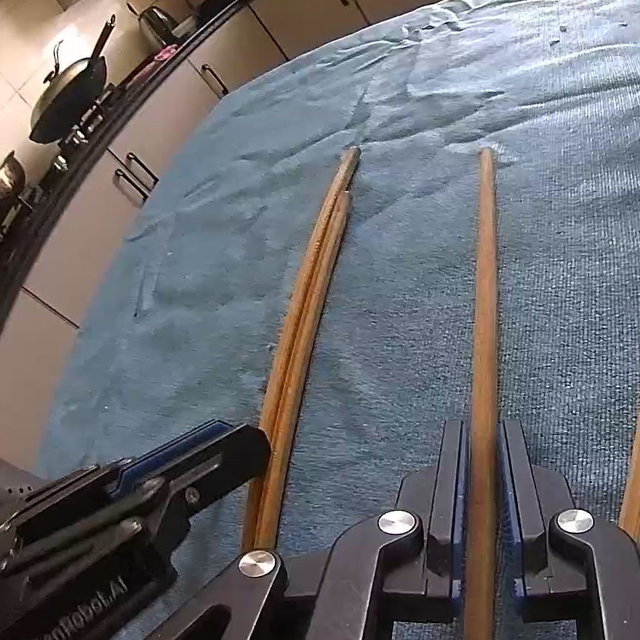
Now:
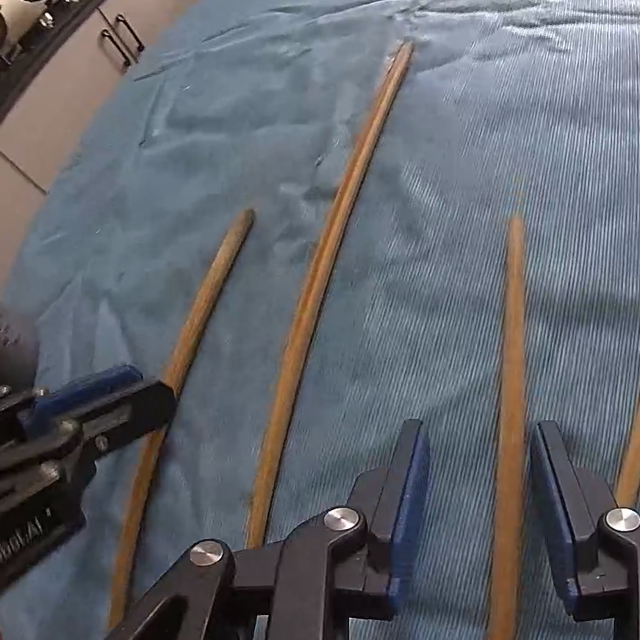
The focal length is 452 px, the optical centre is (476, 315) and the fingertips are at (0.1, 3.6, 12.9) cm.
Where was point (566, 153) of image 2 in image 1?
[512, 306]
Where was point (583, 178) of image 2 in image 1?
[530, 336]
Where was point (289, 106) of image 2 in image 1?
[247, 279]
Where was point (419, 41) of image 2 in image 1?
[359, 184]
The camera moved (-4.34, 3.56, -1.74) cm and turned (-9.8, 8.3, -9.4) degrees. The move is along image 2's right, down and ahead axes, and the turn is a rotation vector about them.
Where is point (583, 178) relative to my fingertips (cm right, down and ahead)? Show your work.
Match in image 1: (530, 336)
Lens distortion: small
Without the rotation = (530, 336) rotated by (9.8, -8.3, 9.4) degrees = (467, 262)
Shift in x = 467 − 583 = -116 px
Pixels from centre = 467 − 476 = -9 px
Depth = (focal length × move right − pixels from centre × move ahead) ÷ shift = (452 × (-4.34) − (-9) × (-1.74)) ÷ (-116) = (-1961.68 − 15.66) ÷ (-116) = -1977.34 ÷ (-116) = 17.0 cm
Right of the camera ≈ 4.3 cm
Down from the camera ≈ -5.5 cm
Offset = (right, down, depth) − fingertips = (4.3, -5.5, 17.0) − (0.1, 3.6, 12.9) = (4.2, -9.1, 4.1) cm
Would the fingertips close on that exact spot? no
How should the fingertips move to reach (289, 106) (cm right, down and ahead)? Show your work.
Match in image 1: (247, 279)
Lens distortion: significant, but it mostly cancels in the depth
Without the rotation = (247, 279) rotated by (9.8, -8.3, 9.4) degrees = (164, 144)
Shift in x = 164 − 289 = -125 px
Pixels from centre = 164 − 476 = -312 px
Depth = (focal length × move right − pixels from centre × move ahead) ÷ shift = (452 × (-4.34) − (-312) × (-1.74)) ÷ (-125) = (-1961.68 − 542.88) ÷ (-125) = -2504.56 ÷ (-125) = 20.0 cm
Right of the camera ≈ -9.6 cm
Down from the camera ≈ -10.7 cm
Offset = (right, down, depth) − fingertips = (-9.6, -10.7, 20.0) − (0.1, 3.6, 12.9) = (-9.7, -14.3, 7.1) cm
Would the fingertips close on that exact spot? no
